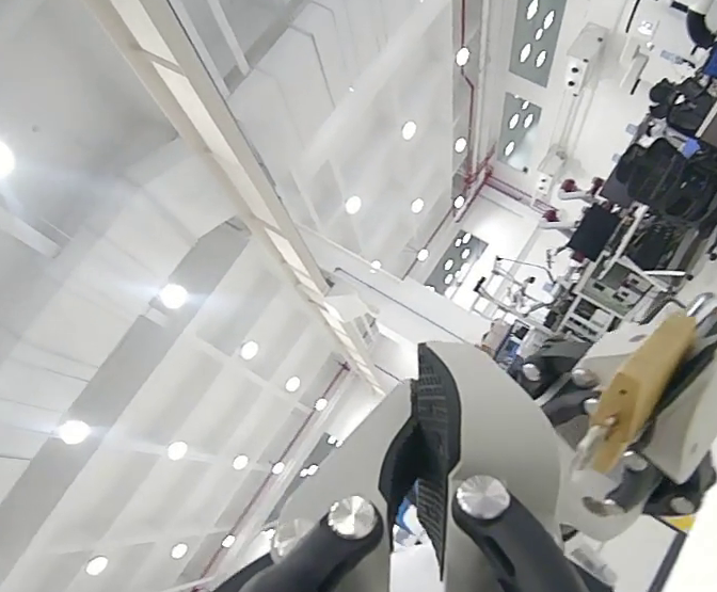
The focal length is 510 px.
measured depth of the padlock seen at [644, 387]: 14 cm
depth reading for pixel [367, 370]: 637 cm
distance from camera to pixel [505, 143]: 673 cm
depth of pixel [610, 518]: 19 cm
